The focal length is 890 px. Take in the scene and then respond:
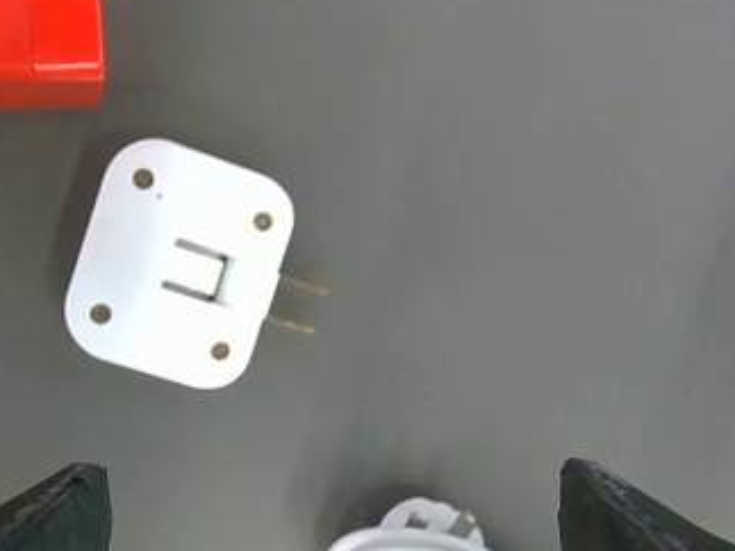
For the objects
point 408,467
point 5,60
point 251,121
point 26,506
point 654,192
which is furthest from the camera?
point 654,192

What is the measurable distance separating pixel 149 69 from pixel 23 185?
0.163 feet

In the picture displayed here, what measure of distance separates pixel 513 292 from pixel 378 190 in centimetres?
5.8

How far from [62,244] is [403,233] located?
10.6cm

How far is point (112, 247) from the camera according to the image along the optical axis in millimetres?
248

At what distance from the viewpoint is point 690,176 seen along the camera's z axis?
32.0cm

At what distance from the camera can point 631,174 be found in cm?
31.3

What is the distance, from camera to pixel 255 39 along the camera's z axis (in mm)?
273

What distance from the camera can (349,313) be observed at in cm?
28.6

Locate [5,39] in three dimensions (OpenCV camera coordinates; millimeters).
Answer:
(-80, -52, 199)

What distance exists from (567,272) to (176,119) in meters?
0.14

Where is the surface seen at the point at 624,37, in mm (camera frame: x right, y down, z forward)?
(85, -78, 310)

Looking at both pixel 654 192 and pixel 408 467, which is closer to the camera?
pixel 408 467

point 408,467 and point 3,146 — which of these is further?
point 408,467

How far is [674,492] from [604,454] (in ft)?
0.11

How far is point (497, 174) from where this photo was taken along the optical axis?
0.30 meters

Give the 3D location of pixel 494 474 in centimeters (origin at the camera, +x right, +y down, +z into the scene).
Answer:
(4.4, 6.9, 30.5)

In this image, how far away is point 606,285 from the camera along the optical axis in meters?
0.31

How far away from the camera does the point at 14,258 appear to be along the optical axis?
0.26 metres

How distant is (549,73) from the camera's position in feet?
0.99

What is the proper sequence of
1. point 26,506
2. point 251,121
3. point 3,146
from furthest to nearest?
1. point 251,121
2. point 3,146
3. point 26,506

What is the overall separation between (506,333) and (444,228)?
0.04m

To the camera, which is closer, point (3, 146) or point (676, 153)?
point (3, 146)
